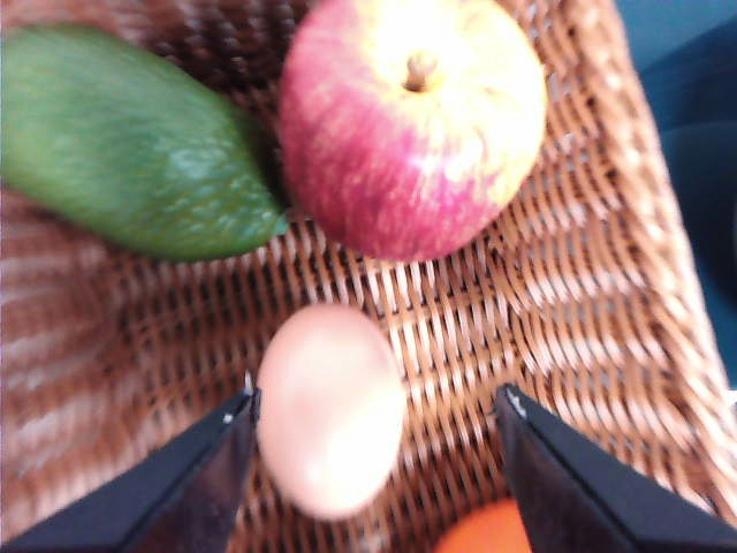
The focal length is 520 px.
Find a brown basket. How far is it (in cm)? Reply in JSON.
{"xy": [599, 265], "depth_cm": 15.7}
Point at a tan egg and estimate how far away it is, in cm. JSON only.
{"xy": [331, 408], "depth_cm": 14.1}
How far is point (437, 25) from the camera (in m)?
0.125
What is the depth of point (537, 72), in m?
0.127
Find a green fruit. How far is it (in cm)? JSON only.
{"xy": [128, 138], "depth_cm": 12.5}
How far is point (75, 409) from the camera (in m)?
0.148
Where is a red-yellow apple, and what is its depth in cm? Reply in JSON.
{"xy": [413, 121], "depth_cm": 11.6}
